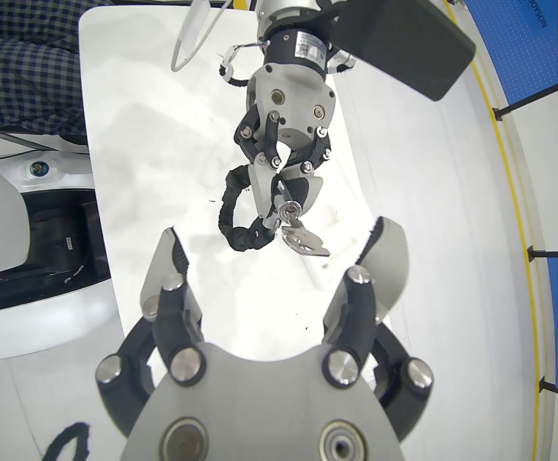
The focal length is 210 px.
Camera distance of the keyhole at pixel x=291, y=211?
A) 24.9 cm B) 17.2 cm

B) 17.2 cm

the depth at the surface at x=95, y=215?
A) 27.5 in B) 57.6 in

A) 27.5 in

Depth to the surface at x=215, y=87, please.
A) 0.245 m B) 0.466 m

B) 0.466 m

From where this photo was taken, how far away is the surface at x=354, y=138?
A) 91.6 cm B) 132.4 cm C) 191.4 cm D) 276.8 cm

B) 132.4 cm

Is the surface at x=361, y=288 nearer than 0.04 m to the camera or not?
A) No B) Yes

A) No

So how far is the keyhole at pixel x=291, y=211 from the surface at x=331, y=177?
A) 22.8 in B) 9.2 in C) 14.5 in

C) 14.5 in

